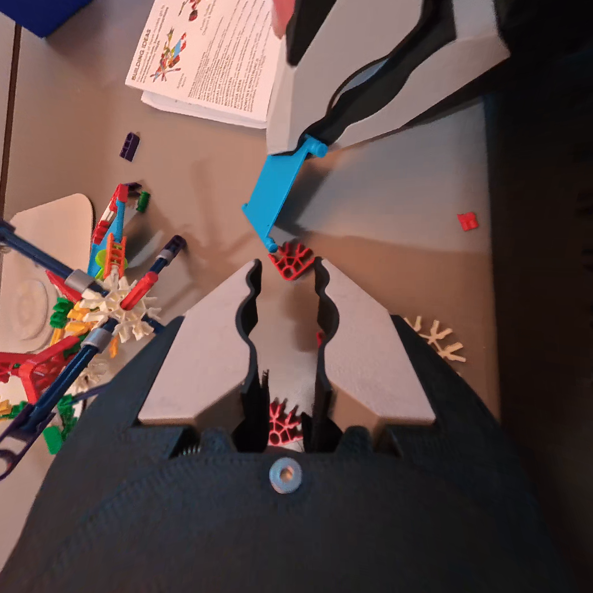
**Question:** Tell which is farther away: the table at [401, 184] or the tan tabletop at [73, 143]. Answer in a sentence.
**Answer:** Given the table at [401, 184] and the tan tabletop at [73, 143], the farther one from the lens is the tan tabletop.

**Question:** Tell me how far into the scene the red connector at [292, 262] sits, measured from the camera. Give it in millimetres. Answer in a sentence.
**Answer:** The range from the camera to the red connector at [292, 262] is 166 mm.

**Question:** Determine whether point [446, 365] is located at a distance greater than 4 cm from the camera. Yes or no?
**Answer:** yes

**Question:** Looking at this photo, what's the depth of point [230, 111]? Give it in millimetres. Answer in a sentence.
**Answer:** Measured from the camera, point [230, 111] is 177 mm away.

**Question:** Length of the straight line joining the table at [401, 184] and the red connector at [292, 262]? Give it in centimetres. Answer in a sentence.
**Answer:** The distance of the table at [401, 184] from the red connector at [292, 262] is about 7.4 cm.

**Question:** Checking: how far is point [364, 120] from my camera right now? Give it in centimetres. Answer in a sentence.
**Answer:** From the lens, point [364, 120] is about 11.4 cm away.

